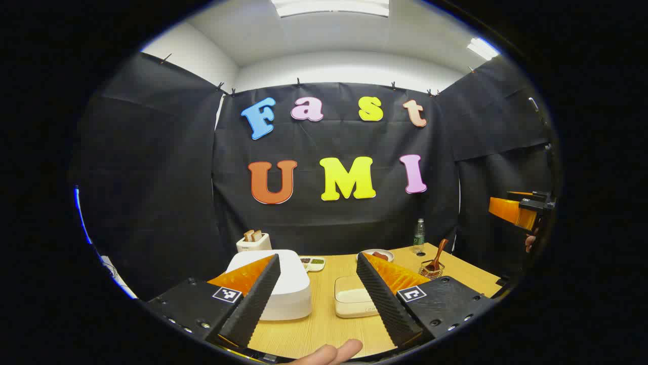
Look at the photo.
Assess if the rice cooker near column 284, row 284 is at a larger distance from the camera than the surface at column 308, row 243. no
Please verify whether the lens is less than 30cm from the surface at column 368, row 261. yes
Give me the range from the camera to the surface at column 217, row 98. roughly 85.4cm
Please give distance of the rice cooker near column 284, row 284 from the surface at column 308, row 243. roughly 61.4cm
Determine whether the surface at column 248, row 108 or the surface at column 307, row 296 is closer to the camera. the surface at column 307, row 296
How far does the surface at column 230, row 251 lie from the point of view of this shot? roughly 87.5cm
